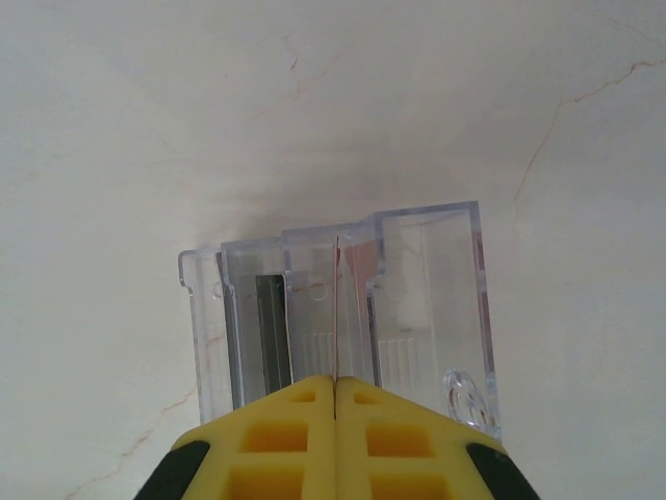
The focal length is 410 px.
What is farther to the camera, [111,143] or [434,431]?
[111,143]

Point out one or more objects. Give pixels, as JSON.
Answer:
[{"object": "dark card", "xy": [273, 328]}, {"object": "thin red credit card", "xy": [334, 320]}, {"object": "clear tray", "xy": [458, 302]}]

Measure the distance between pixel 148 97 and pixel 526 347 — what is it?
0.686 feet

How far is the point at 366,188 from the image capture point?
0.611 ft

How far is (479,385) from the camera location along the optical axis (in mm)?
182

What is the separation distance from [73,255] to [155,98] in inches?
3.31

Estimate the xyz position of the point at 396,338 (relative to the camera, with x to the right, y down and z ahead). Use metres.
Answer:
(0.030, 0.039, 0.184)

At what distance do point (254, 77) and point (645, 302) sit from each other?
0.204 metres

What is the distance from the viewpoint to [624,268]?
0.180m

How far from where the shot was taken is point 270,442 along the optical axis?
7.3cm

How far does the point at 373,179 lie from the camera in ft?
0.610

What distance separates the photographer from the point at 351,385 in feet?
0.277

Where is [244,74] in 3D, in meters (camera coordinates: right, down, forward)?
(-0.041, -0.082, 0.190)

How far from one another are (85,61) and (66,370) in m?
0.147

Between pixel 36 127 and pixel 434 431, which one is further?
pixel 36 127

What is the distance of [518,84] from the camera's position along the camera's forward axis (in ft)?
0.604

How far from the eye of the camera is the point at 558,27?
184mm
